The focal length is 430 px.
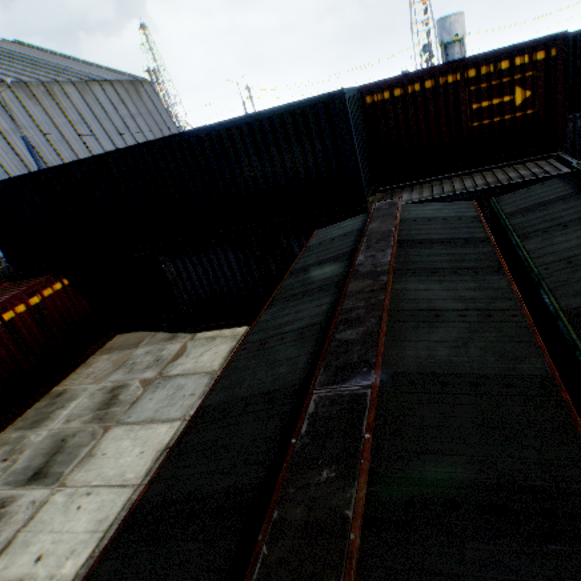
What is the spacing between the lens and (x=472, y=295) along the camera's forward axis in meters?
4.53

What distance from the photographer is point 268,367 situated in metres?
4.38

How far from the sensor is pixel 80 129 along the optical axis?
110 ft

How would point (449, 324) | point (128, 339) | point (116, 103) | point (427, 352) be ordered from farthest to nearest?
1. point (116, 103)
2. point (128, 339)
3. point (449, 324)
4. point (427, 352)

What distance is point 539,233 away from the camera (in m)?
5.59

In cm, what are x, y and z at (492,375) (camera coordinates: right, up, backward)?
(165, -69, -325)

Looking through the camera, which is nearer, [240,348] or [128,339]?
[240,348]

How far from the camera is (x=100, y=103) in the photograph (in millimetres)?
36375

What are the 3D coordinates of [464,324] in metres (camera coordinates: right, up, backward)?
(1.72, -0.34, -4.01)

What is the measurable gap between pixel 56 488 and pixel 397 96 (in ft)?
43.1

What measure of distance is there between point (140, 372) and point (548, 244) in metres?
11.8

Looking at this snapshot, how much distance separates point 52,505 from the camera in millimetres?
9078

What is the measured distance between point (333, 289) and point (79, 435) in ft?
29.3

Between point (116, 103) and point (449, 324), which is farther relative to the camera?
point (116, 103)

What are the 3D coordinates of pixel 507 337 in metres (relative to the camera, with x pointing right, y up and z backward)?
(2.00, -0.44, -3.69)

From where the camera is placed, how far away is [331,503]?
231 cm

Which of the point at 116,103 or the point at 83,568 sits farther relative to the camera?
the point at 116,103

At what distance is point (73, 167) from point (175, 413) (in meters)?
7.83

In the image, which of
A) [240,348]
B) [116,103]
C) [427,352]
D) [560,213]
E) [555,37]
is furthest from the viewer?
[116,103]

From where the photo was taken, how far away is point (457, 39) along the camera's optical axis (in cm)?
6301

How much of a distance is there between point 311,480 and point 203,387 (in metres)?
9.52

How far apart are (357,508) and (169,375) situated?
1131 centimetres

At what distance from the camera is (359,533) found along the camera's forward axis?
2.10 meters
